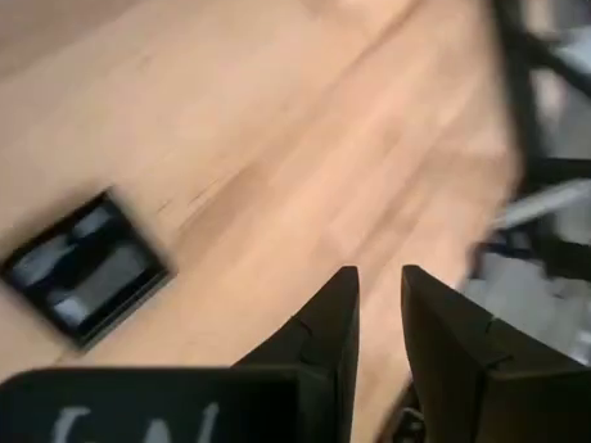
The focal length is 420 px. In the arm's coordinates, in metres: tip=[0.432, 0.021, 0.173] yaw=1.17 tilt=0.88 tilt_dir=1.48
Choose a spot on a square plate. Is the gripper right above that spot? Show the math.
Square plate: pixel (82, 266)
Going straight down, the gripper lands at: (128, 231)
Offset right in the image: about -0.022 m
Offset up in the image: about -0.015 m
Image right, in the arm's axes = (cos(yaw), sin(yaw)) = (cos(1.17), sin(1.17)) = (0.390, 0.921)
Image up, in the arm's axes = (-sin(yaw), cos(yaw)) = (-0.921, 0.390)
Move = offset right * image right + offset up * image up = -0.022 * (0.390, 0.921) + (-0.015) * (-0.921, 0.390) = (0.005, -0.026) m
Target = tip + move = (0.432, 0.021) + (0.005, -0.026) = (0.437, -0.005) m
Length of the move = sqrt(0.005^2 + (-0.026)^2) = 0.026 m
Lined up (within 0.02 m)? 0.026 >= 0.02, so no
